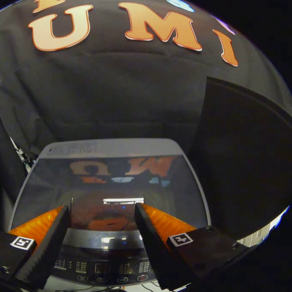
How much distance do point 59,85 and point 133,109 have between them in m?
0.38

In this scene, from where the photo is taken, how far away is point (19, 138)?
1.719 ft

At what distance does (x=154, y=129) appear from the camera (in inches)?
28.26

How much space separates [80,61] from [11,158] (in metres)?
0.67

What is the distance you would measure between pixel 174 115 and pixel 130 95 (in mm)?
255

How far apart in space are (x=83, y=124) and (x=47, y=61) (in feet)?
1.41

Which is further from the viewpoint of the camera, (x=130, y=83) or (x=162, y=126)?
(x=162, y=126)

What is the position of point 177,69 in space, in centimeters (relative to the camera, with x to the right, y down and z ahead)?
(18.5, -40.4, 54.4)

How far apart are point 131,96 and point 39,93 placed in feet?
1.50

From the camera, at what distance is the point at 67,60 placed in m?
0.41

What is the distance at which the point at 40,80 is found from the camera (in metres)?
0.43

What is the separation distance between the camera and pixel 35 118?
0.54 metres

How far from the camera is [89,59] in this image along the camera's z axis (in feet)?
1.44

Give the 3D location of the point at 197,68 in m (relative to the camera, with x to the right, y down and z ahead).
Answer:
(0.307, -0.436, 0.549)

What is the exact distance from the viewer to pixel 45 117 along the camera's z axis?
559mm

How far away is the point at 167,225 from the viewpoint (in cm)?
10.0

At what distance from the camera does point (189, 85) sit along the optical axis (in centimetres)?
60.2

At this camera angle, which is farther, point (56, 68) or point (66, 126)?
point (66, 126)

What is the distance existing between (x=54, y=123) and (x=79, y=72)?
0.34 meters

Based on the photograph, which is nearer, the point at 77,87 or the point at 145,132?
the point at 77,87

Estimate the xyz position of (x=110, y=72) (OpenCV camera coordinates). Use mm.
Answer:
(-123, -370, 501)
